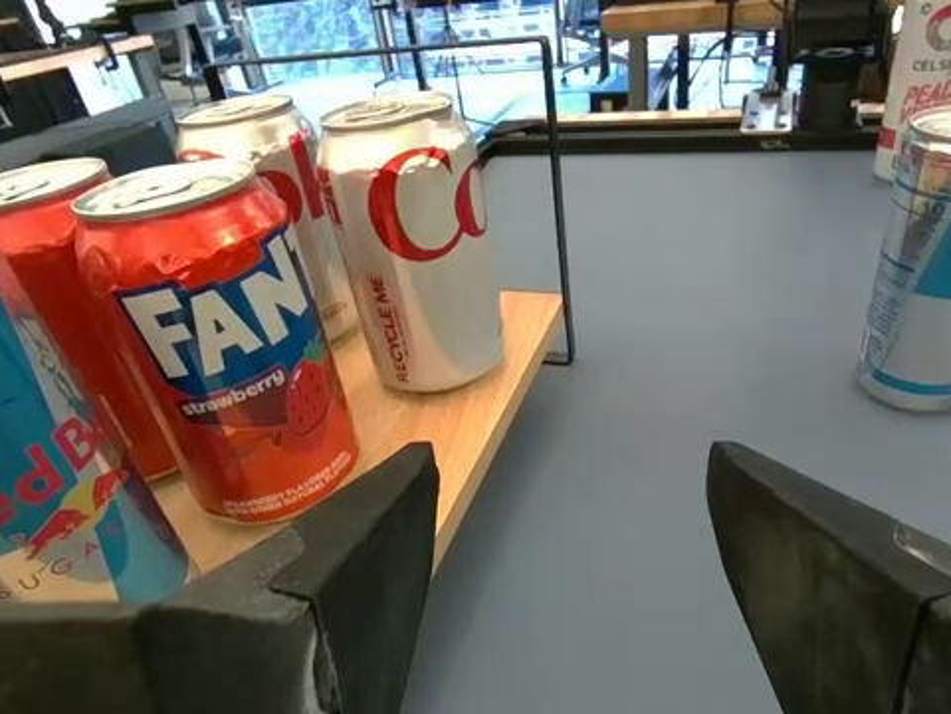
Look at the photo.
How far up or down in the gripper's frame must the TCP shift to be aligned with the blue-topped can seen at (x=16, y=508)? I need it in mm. 31 mm down.
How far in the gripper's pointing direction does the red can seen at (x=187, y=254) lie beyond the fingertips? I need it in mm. 88 mm.
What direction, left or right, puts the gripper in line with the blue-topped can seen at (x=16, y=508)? Left.
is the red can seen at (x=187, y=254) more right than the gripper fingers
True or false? False.
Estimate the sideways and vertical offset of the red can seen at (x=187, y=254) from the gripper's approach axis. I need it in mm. 105 mm left, 22 mm up.
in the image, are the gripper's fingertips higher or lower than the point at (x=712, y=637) Higher.
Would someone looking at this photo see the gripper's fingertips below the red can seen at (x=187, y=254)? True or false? True.
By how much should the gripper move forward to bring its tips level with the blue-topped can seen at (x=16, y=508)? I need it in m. 0.037 m.
